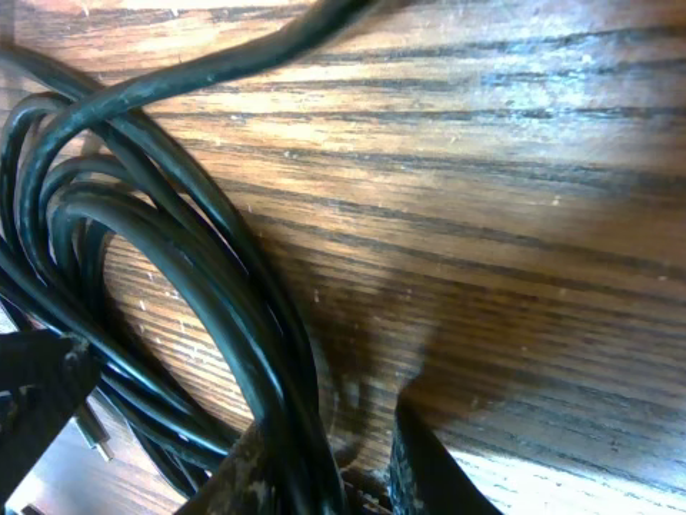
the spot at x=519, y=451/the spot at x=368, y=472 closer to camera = spot at x=519, y=451
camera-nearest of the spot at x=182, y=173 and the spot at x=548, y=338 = spot at x=548, y=338
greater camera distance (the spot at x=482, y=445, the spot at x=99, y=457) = spot at x=99, y=457
